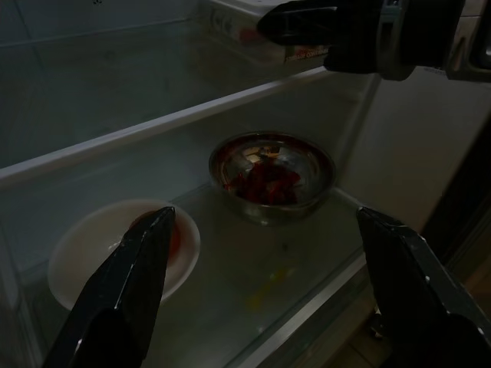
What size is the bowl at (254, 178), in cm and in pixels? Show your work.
Real size ≈ 17.2 cm
Opposite edges: (211, 178), (334, 178)
Apparent size = 334 - 211 = 123 px
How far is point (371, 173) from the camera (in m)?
0.48
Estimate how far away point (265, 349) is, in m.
0.34
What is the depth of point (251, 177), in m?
0.49
